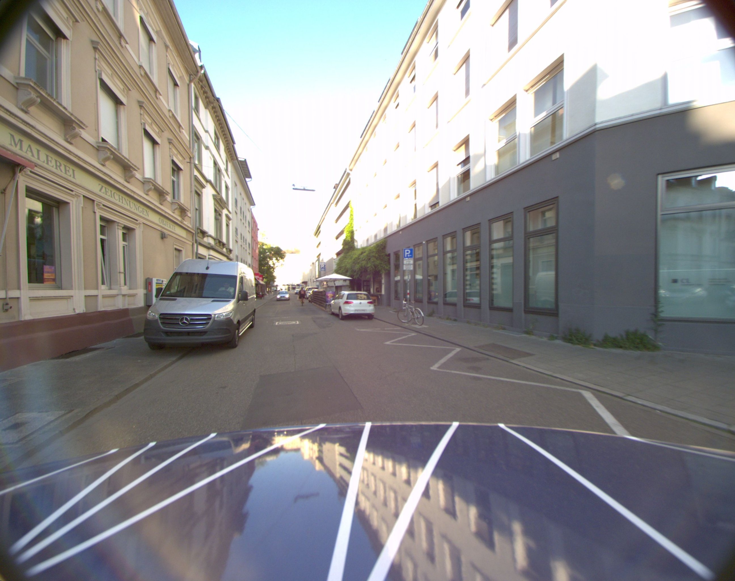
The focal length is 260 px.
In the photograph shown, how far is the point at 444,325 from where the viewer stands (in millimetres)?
10835

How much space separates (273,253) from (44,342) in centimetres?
5968

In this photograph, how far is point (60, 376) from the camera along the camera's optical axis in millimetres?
4894

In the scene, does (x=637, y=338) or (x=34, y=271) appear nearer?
(x=637, y=338)

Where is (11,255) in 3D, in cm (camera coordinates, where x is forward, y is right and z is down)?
(496, -687, -73)

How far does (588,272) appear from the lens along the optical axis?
613cm

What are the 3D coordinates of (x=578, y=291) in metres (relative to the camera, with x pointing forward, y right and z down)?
(6.39, 5.19, -0.05)

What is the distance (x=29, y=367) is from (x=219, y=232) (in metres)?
17.1

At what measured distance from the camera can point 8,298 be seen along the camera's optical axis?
193 inches

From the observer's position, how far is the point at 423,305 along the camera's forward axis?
1364 cm

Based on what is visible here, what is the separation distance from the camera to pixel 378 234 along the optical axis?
20.3 m

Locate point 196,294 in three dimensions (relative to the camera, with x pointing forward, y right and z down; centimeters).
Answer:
(807, -540, 5)

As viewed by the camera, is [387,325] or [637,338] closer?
[637,338]

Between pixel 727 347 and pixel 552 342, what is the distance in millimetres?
2855

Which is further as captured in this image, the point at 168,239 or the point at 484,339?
the point at 168,239

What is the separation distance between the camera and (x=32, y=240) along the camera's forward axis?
6127 millimetres

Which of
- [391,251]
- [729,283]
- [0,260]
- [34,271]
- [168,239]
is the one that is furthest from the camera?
[391,251]

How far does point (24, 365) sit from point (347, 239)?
2422 cm

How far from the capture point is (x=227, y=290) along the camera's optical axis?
819 cm

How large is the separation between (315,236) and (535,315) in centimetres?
6041

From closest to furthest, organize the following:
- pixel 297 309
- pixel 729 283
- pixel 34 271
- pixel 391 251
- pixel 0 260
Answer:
1. pixel 0 260
2. pixel 729 283
3. pixel 34 271
4. pixel 391 251
5. pixel 297 309

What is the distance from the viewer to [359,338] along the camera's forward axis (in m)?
8.71

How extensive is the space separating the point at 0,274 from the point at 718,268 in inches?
559
